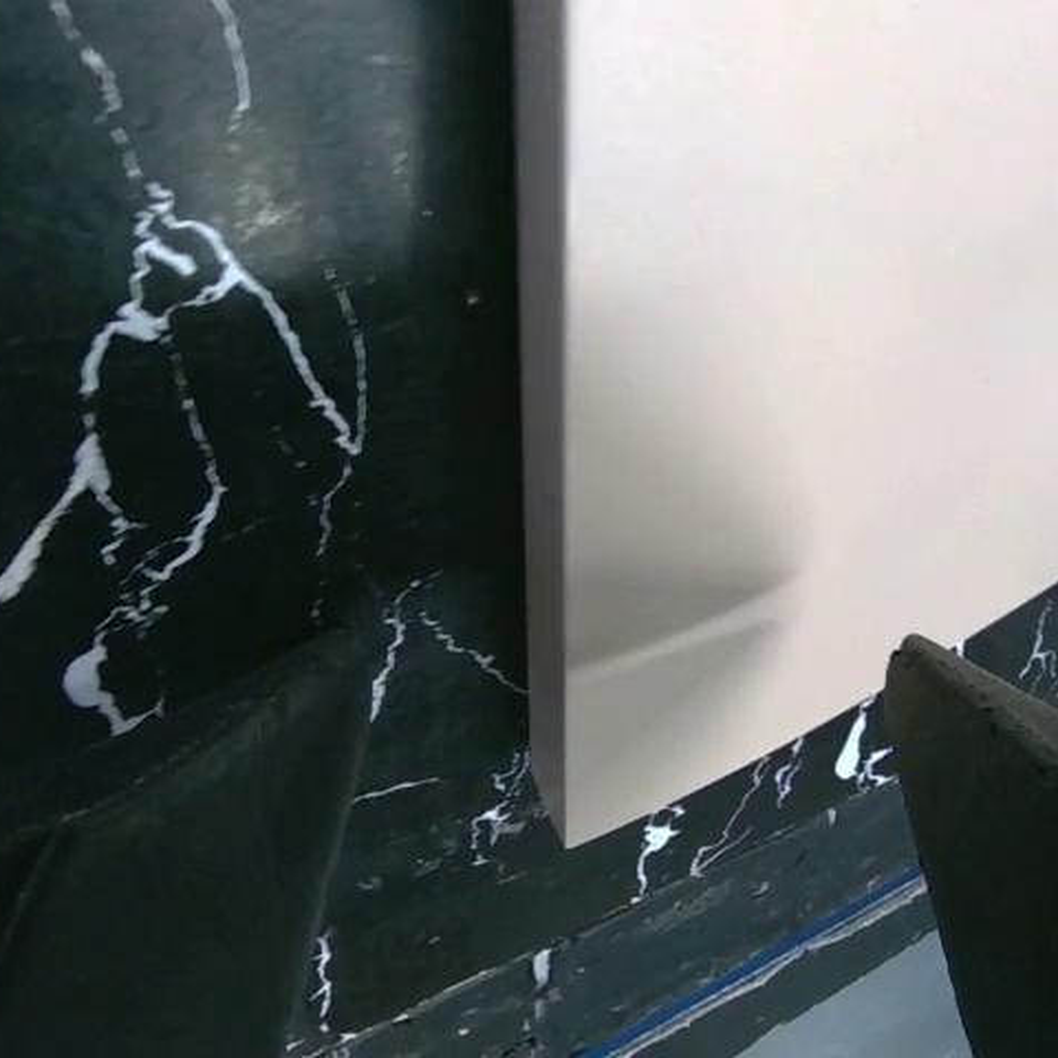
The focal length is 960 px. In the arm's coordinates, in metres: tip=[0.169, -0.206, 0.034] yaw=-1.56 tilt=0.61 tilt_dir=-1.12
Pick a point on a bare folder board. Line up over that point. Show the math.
Bare folder board: at (924, 230)
Where the gripper would land: (581, 606)
Gap right in the picture ≈ 0.072 m
Gap up in the picture ≈ 0.049 m
Picture right, in the arm's axes = (cos(yaw), sin(yaw)) = (cos(-1.56), sin(-1.56)) = (0.011, -1.000)
Picture up, in the arm's axes = (-sin(yaw), cos(yaw)) = (1.000, 0.011)
Move = gap right × picture right + gap up × picture up = 0.072 × (0.011, -1.000) + 0.049 × (1.000, 0.011) = (0.050, -0.071) m
New position = tip + move = (0.169, -0.206) + (0.050, -0.071) = (0.219, -0.277) m
Length of the move = √(0.050² + (-0.071)²) = 0.087 m
Lined up to begin with (within 0.02 m)? 0.087 ≥ 0.02, so no
